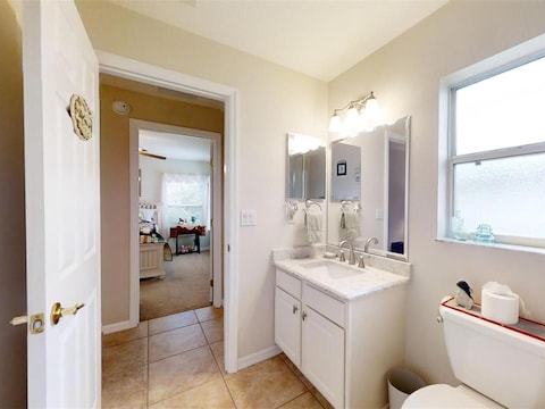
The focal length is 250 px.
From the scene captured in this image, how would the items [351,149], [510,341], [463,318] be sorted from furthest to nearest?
[351,149] → [463,318] → [510,341]

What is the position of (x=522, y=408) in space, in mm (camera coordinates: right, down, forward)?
(955, 776, 828)

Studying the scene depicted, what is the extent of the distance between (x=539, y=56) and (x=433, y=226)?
96 centimetres

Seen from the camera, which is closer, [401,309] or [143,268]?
[401,309]

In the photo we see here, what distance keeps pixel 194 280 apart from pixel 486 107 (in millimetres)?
4175

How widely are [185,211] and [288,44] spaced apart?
5794 mm

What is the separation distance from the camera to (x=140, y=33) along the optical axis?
1.63m

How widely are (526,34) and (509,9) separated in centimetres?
16

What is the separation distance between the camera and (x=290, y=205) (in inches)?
81.6

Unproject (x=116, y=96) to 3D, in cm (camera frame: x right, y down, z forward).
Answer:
(-145, -104, 259)

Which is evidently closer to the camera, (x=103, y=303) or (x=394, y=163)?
(x=394, y=163)

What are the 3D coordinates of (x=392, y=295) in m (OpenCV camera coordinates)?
(0.74, 0.55, 1.42)

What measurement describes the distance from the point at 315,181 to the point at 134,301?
2116 millimetres

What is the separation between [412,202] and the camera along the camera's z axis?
1.46 metres

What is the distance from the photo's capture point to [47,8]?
0.84 meters

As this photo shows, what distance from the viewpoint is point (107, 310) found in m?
2.53

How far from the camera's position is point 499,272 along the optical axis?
1.06 meters

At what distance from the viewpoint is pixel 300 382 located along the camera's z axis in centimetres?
171

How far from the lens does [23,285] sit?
1.29 m

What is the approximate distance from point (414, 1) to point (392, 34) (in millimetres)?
261

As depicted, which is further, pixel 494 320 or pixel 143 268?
pixel 143 268

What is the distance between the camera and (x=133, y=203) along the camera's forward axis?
266 cm

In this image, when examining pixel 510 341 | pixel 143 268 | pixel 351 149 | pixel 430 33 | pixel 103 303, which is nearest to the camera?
pixel 510 341
